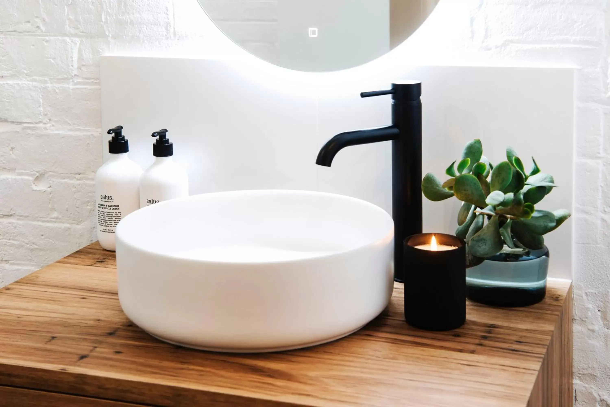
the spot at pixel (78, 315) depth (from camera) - 1.3 meters
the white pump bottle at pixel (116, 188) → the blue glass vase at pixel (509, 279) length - 0.6 meters
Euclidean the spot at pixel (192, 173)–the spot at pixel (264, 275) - 0.5 meters
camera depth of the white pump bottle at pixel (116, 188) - 1.6 meters
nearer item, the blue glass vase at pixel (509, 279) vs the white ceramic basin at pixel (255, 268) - the white ceramic basin
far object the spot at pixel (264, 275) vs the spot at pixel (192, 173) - the spot at pixel (192, 173)
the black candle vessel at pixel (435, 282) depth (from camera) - 1.2 meters
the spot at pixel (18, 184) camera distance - 1.7 meters
